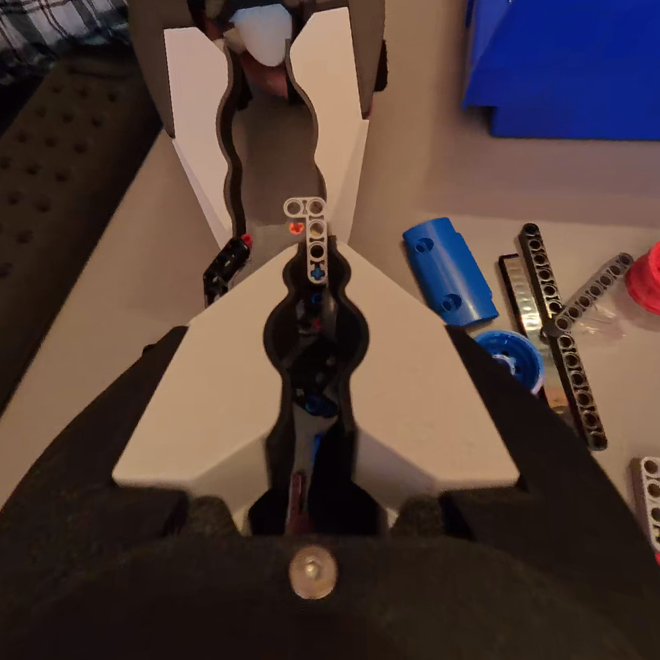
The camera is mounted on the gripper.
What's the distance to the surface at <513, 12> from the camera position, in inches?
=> about 5.8 in
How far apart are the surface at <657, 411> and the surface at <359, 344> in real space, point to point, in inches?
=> about 5.9 in
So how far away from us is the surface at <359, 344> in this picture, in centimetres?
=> about 10.2 cm
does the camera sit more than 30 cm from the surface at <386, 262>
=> no
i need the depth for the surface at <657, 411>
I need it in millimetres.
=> about 177 mm
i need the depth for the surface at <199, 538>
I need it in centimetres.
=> about 5.5 cm
